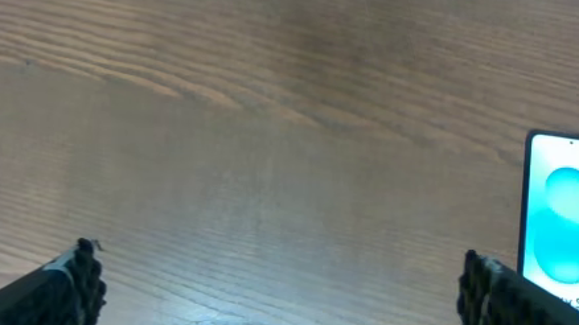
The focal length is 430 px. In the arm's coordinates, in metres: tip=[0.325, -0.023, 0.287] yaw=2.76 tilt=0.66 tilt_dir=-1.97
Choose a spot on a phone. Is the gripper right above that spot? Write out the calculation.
Phone: pixel (566, 194)
Spot straight below the gripper: (277, 232)
Error right in the picture ≈ 0.257 m
Error up in the picture ≈ 0.035 m
Picture right, in the arm's axes = (cos(yaw), sin(yaw)) = (cos(2.76), sin(2.76)) = (-0.928, 0.372)
Picture up, in the arm's axes = (-sin(yaw), cos(yaw)) = (-0.372, -0.928)
Move = error right * picture right + error up * picture up = 0.257 * (-0.928, 0.372) + 0.035 * (-0.372, -0.928) = (-0.252, 0.063) m
Goal = tip + move = (0.325, -0.023) + (-0.252, 0.063) = (0.073, 0.040) m
Length of the move = sqrt((-0.252)^2 + 0.063^2) = 0.260 m
Lined up (within 0.02 m)? 0.260 >= 0.02, so no
